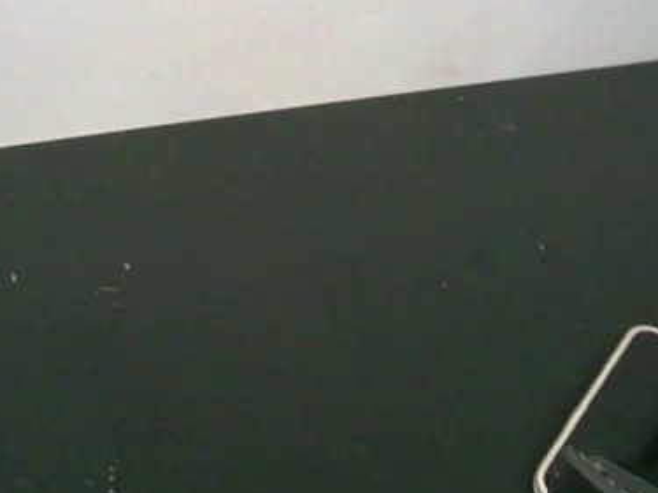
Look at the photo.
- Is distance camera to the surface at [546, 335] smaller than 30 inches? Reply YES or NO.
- YES.
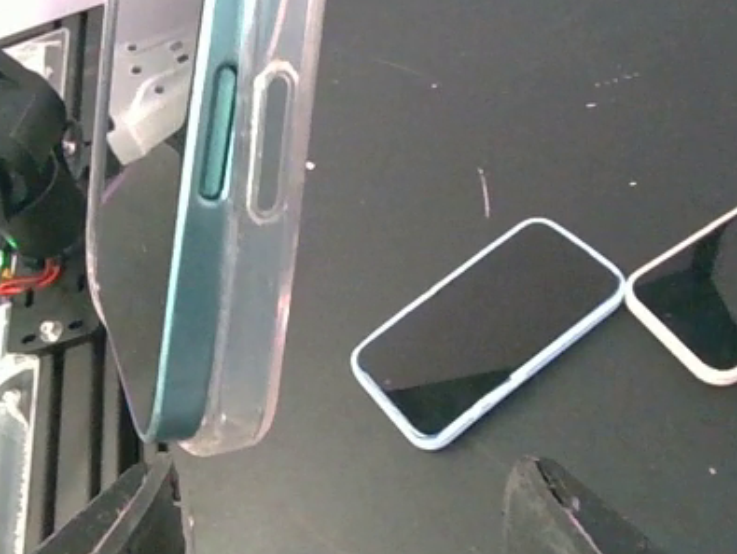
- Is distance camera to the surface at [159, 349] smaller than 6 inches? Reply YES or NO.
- YES.
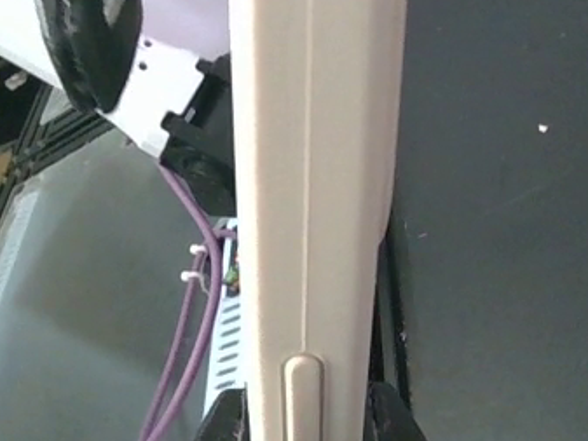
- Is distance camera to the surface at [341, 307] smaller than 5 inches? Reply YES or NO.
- YES.
